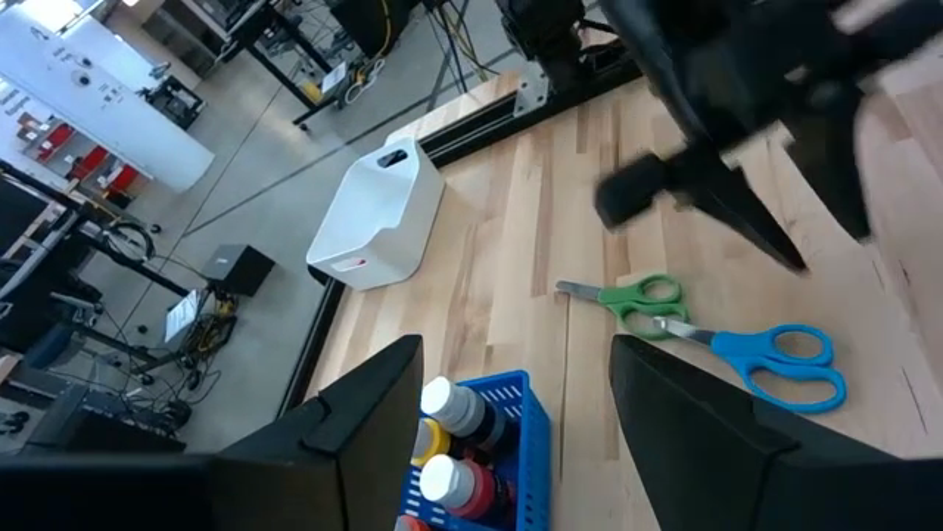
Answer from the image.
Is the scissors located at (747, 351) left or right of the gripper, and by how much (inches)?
right by 6.6 inches
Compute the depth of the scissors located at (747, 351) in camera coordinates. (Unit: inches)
about 12.2 inches
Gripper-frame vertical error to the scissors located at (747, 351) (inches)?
down by 4.0 inches
